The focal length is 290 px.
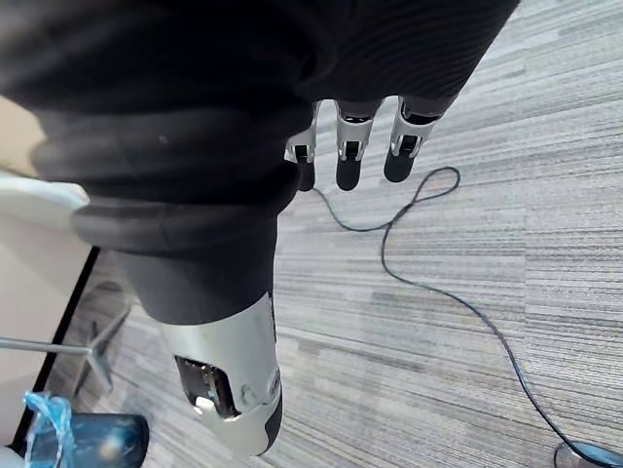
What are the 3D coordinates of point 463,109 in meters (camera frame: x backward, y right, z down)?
(-0.732, 0.396, -0.335)

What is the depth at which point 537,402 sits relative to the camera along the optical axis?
47.6 centimetres

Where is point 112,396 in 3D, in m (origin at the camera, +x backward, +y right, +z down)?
(-1.162, -0.761, 0.600)

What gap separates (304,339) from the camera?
29.81 inches

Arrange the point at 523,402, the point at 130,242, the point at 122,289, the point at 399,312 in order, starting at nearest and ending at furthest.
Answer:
the point at 130,242 < the point at 523,402 < the point at 399,312 < the point at 122,289

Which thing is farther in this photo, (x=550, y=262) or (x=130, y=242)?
(x=550, y=262)

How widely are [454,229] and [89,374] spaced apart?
1579 mm

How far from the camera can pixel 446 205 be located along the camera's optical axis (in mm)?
672

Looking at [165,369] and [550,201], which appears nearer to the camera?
[550,201]

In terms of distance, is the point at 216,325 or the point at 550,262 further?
the point at 550,262

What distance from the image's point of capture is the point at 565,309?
0.498m

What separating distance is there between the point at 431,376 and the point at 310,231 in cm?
48.0

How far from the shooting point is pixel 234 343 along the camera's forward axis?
64mm

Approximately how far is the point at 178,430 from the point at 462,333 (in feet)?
2.822

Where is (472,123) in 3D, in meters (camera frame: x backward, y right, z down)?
(-0.707, 0.403, -0.291)

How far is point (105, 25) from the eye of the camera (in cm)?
3.5

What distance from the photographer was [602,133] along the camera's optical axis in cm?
55.3

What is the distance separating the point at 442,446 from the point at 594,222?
1.569 ft

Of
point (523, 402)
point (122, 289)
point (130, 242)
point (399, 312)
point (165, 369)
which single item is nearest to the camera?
point (130, 242)

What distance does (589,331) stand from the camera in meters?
0.472

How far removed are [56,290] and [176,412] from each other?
3.830 feet

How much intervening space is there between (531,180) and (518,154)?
0.070 meters

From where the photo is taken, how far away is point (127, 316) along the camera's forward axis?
131.4 centimetres
